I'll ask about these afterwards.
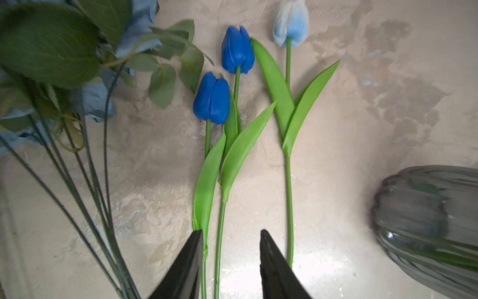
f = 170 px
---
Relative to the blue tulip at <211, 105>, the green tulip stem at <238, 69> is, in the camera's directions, 1.0 inches right, 1.4 inches up and 0.5 inches forward.
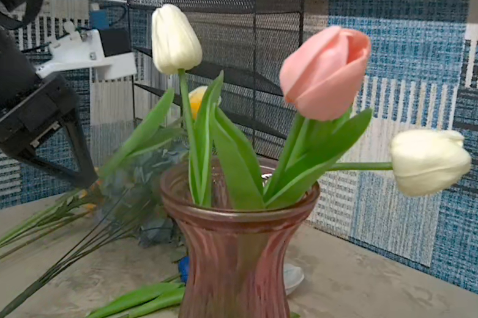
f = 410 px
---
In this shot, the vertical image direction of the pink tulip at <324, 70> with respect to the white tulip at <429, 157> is up.
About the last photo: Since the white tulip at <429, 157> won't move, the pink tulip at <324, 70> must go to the right in the image to meet it.
